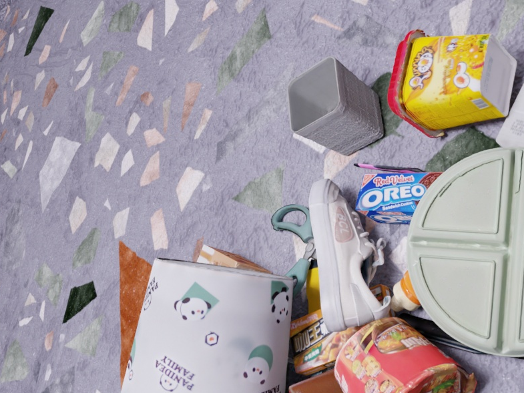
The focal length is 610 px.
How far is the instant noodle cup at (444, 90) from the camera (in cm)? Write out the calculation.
Edge pixels: (389, 83), (513, 83)
True span parallel to the image plane ≈ 15.2 cm
Span in pixels = 513 - 389 = 124 px
Distance = focal length * true span / span in pixels = 610 * 15.2 / 124 = 74.8 cm
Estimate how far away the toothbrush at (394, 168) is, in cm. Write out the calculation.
Edge pixels: (353, 165), (426, 171)
True span parallel to the image plane ≈ 10.1 cm
Span in pixels = sqrt((426 - 353)^2 + (171 - 165)^2) = 73 px
Distance = focal length * true span / span in pixels = 610 * 10.1 / 73 = 84.4 cm
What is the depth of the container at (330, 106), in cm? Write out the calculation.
Edge pixels: (335, 58), (335, 152)
True span parallel to the image plane ≈ 13.3 cm
Span in pixels = 152 - 58 = 94 px
Distance = focal length * true span / span in pixels = 610 * 13.3 / 94 = 86.3 cm
